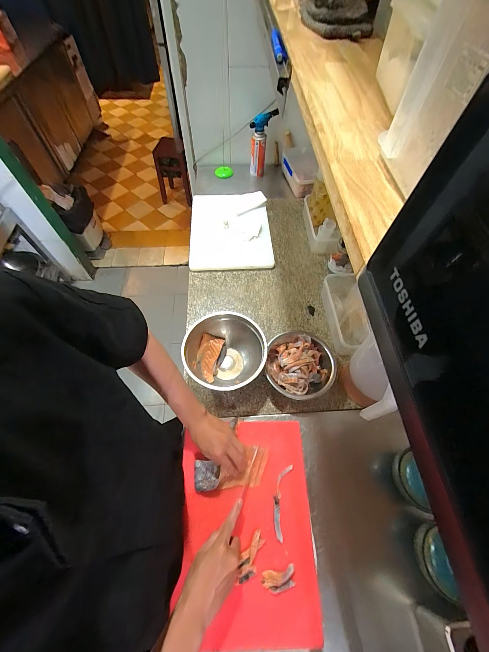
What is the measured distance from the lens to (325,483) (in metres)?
0.60

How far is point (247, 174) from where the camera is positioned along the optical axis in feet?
4.41

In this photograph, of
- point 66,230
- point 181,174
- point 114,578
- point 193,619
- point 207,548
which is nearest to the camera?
point 114,578

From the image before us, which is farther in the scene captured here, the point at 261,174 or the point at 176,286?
the point at 176,286

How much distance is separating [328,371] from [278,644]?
529 millimetres

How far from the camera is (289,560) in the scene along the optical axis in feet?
1.66

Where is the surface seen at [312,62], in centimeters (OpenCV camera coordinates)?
(13.7, -53.3, 51.8)

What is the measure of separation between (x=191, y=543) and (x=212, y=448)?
0.19 meters

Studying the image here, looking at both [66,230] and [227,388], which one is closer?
[227,388]

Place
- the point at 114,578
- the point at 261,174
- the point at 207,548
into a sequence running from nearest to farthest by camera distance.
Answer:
1. the point at 114,578
2. the point at 207,548
3. the point at 261,174

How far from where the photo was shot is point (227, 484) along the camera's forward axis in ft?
1.87

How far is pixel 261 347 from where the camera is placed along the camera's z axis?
0.67 m

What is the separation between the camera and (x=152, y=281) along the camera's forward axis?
223.5 cm

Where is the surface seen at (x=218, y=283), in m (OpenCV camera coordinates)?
(-0.089, -0.147, 0.894)

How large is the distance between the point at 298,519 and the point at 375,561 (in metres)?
0.25

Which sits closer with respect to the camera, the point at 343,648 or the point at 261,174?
the point at 343,648

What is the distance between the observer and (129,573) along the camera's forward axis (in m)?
0.29

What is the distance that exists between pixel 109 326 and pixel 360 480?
0.72 m

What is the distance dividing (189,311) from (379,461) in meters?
0.68

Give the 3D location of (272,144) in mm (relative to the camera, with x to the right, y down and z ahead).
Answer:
(133, -850, 1203)

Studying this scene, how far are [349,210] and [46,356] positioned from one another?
31.2cm

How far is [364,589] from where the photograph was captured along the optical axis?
559 millimetres

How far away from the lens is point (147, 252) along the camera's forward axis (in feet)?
7.49
